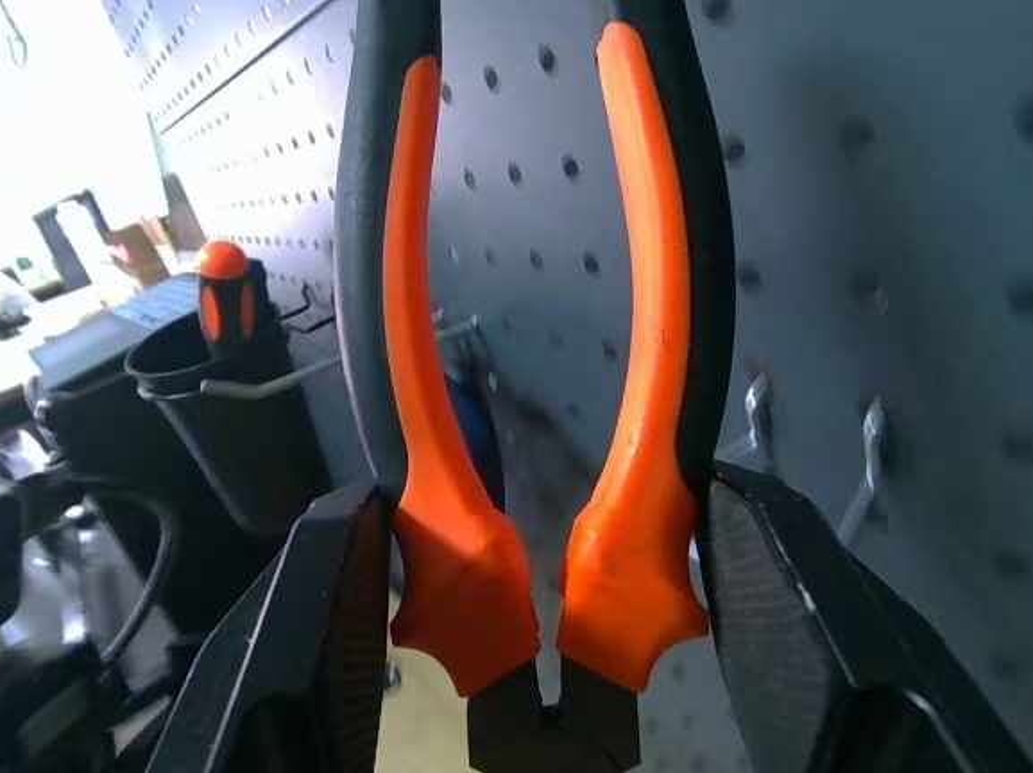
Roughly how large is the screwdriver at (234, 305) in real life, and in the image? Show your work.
Real span ≈ 4.9 cm
Opposite edges: (219, 241), (244, 343)
Apparent span = sqrt((244 - 219)^2 + (343 - 241)^2) = 105 px
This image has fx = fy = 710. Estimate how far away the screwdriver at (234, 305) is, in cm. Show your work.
Depth = focal length * real span / apparent span = 710 * 4.9 / 105 = 33.1 cm
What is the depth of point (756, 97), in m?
0.12
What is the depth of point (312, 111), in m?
0.31
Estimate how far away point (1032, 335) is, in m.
0.11
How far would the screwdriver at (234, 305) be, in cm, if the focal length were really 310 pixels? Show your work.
Depth = focal length * real span / apparent span = 310 * 4.9 / 105 = 14.5 cm
